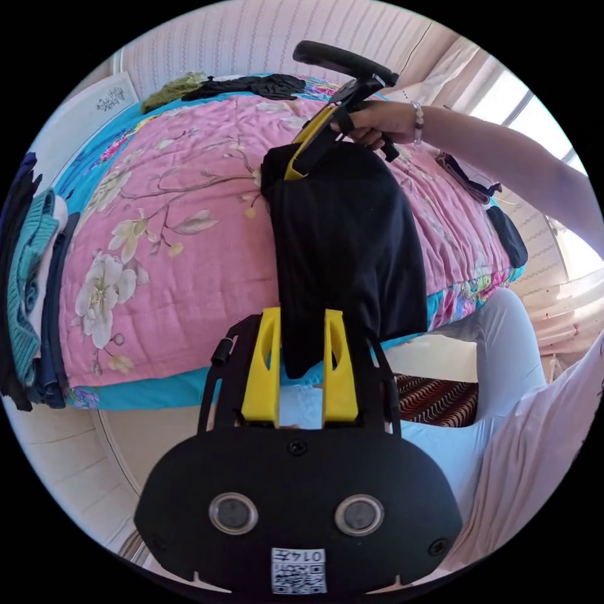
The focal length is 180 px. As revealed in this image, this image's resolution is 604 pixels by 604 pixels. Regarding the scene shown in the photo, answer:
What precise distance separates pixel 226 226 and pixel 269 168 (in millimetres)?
106

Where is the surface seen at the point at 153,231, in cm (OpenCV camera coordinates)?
(-19.4, -10.0, 16.5)

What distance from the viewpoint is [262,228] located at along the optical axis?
20.2 cm

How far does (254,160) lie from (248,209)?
0.110 metres

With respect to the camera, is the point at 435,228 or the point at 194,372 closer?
the point at 194,372

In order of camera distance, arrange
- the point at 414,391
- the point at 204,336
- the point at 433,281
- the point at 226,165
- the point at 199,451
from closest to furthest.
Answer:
the point at 199,451 < the point at 204,336 < the point at 226,165 < the point at 433,281 < the point at 414,391

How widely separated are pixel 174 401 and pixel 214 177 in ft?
1.092

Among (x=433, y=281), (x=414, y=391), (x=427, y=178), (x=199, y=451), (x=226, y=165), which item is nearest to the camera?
(x=199, y=451)

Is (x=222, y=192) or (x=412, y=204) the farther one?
(x=412, y=204)

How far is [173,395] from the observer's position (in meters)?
0.185

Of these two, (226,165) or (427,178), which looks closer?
(226,165)

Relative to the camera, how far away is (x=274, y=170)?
19.7cm

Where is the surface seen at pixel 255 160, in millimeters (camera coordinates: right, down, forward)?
(-80, -239, 219)

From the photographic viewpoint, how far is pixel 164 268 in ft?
0.534

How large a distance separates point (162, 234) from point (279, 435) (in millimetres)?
247

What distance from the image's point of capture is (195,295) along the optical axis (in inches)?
6.66

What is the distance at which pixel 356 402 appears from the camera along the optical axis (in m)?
0.065

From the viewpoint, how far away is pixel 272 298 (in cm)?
18.9

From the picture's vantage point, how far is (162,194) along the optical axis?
175 millimetres

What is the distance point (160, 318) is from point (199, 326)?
49 millimetres

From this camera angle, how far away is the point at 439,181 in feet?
1.160

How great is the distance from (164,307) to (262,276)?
0.116 m

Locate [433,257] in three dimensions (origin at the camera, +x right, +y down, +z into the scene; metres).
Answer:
(0.226, -0.091, 0.255)
